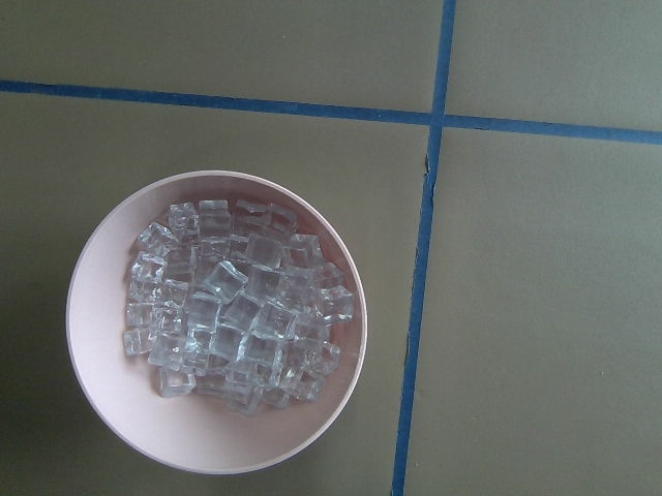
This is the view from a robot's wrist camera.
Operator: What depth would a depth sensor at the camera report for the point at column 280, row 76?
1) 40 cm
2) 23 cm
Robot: 1
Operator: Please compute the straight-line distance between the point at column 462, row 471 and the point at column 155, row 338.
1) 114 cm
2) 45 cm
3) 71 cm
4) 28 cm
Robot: 4
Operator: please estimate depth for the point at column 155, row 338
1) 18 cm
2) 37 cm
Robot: 2
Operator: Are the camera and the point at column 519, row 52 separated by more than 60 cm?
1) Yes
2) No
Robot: 2
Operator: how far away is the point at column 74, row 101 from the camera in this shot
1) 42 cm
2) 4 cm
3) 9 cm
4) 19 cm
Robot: 1
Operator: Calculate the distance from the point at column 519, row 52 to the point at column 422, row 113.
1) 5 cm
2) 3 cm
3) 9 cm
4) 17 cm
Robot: 3
